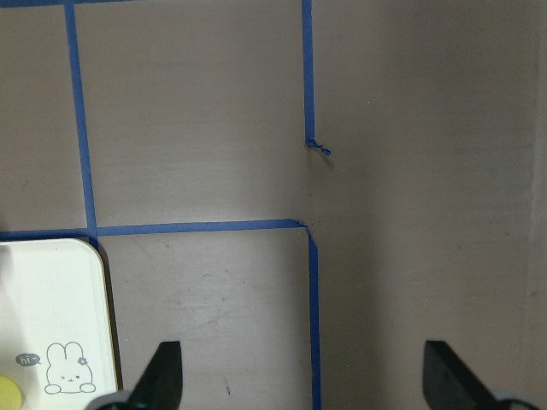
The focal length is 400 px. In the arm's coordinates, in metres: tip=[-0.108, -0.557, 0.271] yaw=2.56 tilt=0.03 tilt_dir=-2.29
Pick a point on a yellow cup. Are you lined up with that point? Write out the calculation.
Yellow cup: pixel (10, 392)
Where the gripper would land: (288, 238)
Offset right in the image ≈ -0.315 m
Offset up in the image ≈ -0.165 m
Image right, in the arm's axes = (cos(yaw), sin(yaw)) = (cos(2.56), sin(2.56)) = (-0.836, 0.549)
Image up, in the arm's axes = (-sin(yaw), cos(yaw)) = (-0.549, -0.836)
Move = offset right · image right + offset up · image up = -0.315 · (-0.836, 0.549) + (-0.165) · (-0.549, -0.836) = (0.354, -0.035) m
New position = tip + move = (-0.108, -0.557) + (0.354, -0.035) = (0.246, -0.592) m
Length of the move = √(0.354² + (-0.035)²) = 0.356 m
Lined up (within 0.02 m)? 0.356 ≥ 0.02, so no
